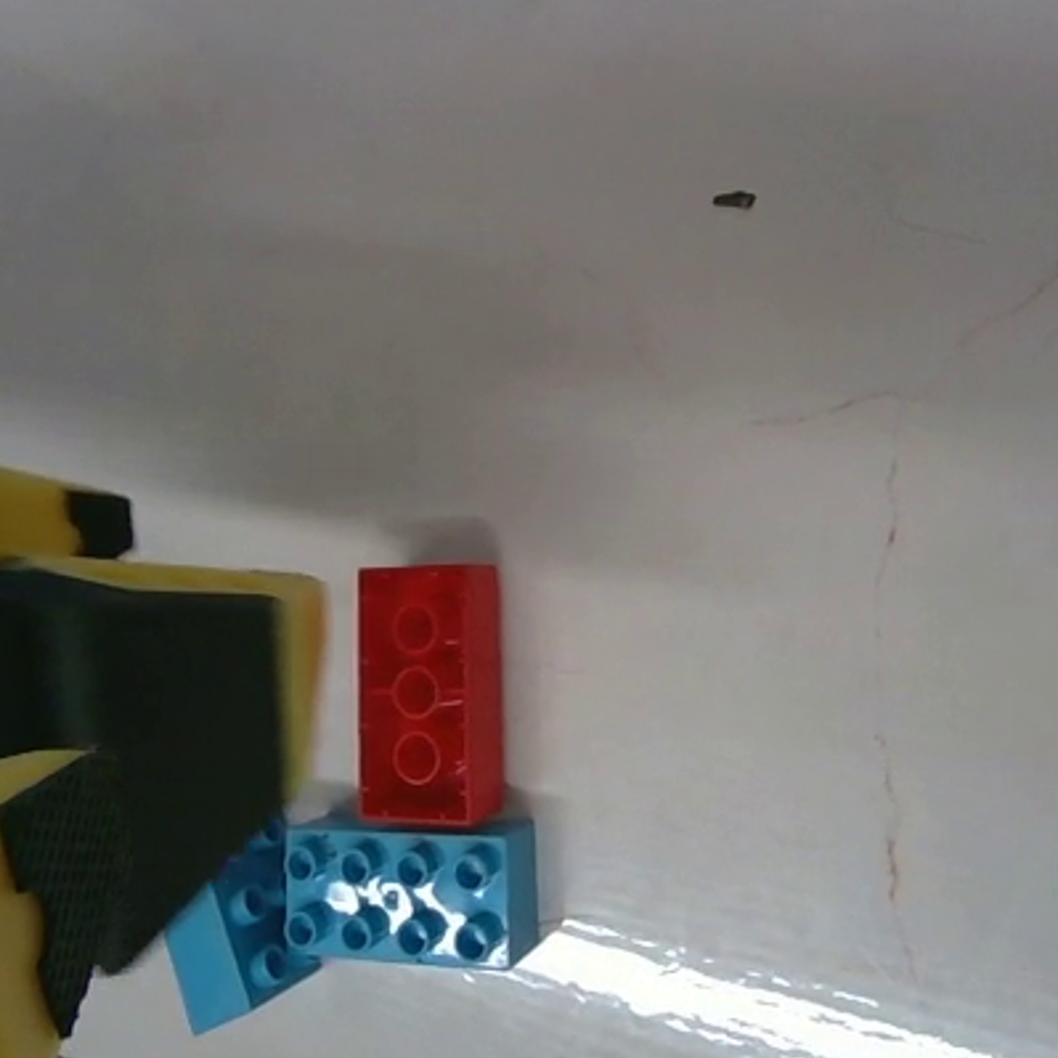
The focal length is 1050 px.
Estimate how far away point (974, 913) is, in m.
0.232
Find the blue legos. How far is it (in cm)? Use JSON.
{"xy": [404, 894], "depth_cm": 25.8}
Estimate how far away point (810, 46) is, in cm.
27.4
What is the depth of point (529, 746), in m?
0.272
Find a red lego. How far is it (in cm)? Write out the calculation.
Position in the image: (430, 696)
Edge pixels: (432, 566), (432, 825)
Span in the image = 825 − 566 = 259 px
Actual span ≈ 6.4 cm
Depth = focal length × actual span / span in the image = 1050 × 6.4 / 259 = 25.9 cm
